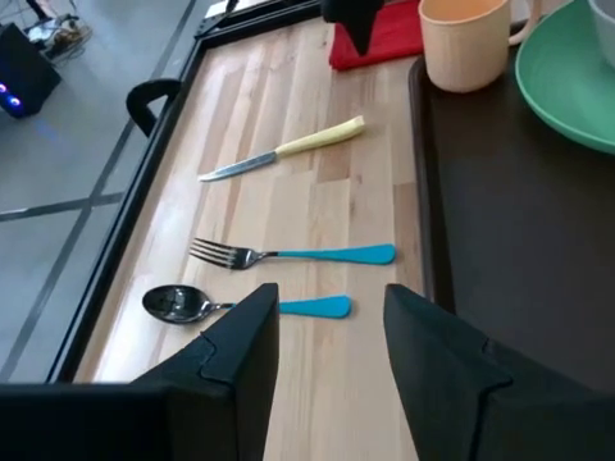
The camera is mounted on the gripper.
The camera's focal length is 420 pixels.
Tell me whether the spoon at (176, 302) is left or right of the tray at (566, 234) in the image.
Left
i'm wondering: would 6 inches forward leave the fingertips short of the tray at (566, 234)?
Yes
Given that the tray at (566, 234) won't move, must the fork at (222, 255) go left or right to reach it?
Right
